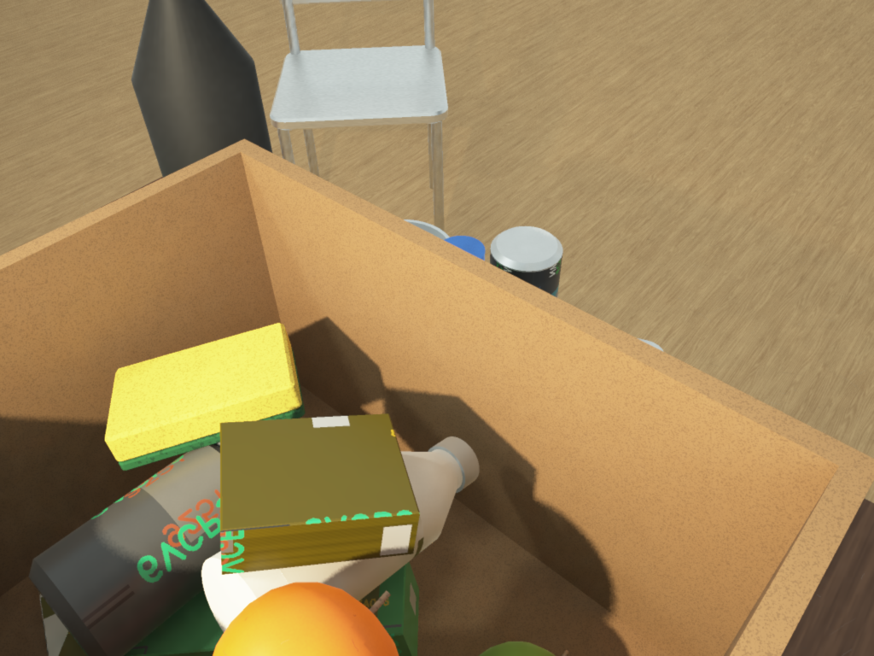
estimated 3D distance, the jar at (136, 557) to the sponge at (201, 395) (cm): 9
distance camera to the sponge at (201, 395) (cm): 40
depth of the jar at (136, 557) (cm): 35
the box at (313, 493) or point (60, 290) farther away: point (60, 290)
point (593, 395)/point (63, 522) closer to camera: point (593, 395)
distant one of point (731, 424), point (378, 214): point (378, 214)
real distance point (60, 290) to the box at (313, 493) (cm): 21
distance from camera to point (75, 385) (cm): 45
